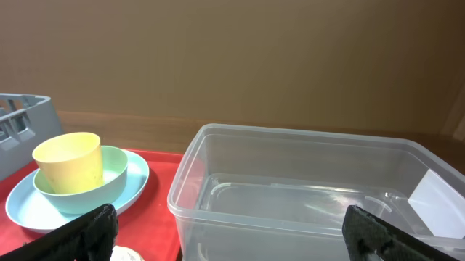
Seen from the wrist camera, if a straight sideways move brings the gripper against the cup, which side of the cup, left or right, gets touched?
Right
Which way should the gripper drift, right or left, to bump into the red tray at <147, 232>?
Left
To close the horizontal gap between the cup and the gripper by moving only the gripper, should it be shifted left or right?
Left
To set a sponge in the opposite half of the image from the part of the bowl at <76, 203>, should the robot put it in the left or right half?
Right
